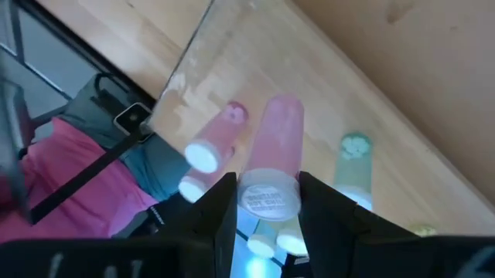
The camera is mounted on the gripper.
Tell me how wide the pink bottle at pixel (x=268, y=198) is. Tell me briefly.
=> Edge to edge, the pink bottle at pixel (x=268, y=198) spans 25 millimeters.
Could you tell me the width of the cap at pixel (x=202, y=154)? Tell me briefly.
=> The real-world width of the cap at pixel (x=202, y=154) is close to 27 millimeters.
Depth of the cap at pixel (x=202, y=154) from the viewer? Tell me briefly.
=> In this image, the depth of the cap at pixel (x=202, y=154) is roughly 178 millimeters.
